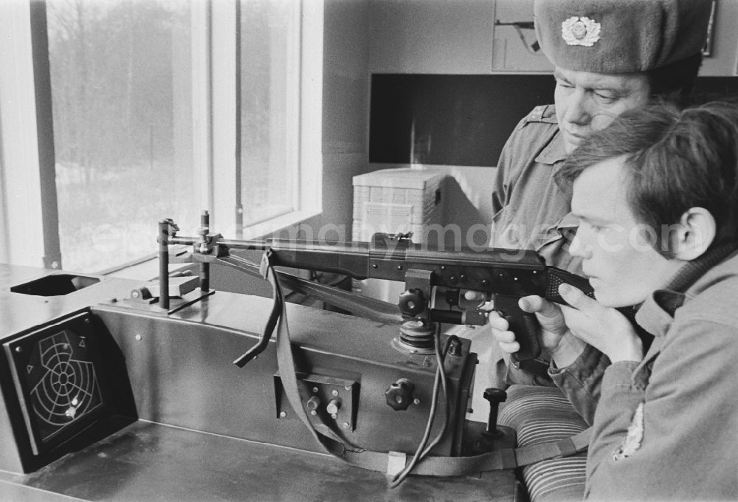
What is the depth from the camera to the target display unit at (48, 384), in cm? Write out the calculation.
Edges: (43, 327), (74, 439)
Physical size across the view ≈ 19.3 cm
Apparent size = √((74 − 43)² + (439 − 327)²) = 116 px
Focal length ≈ 620 px
Distance = focal length × physical size ÷ apparent size = 620 × 19.3 ÷ 116 = 103.2 cm
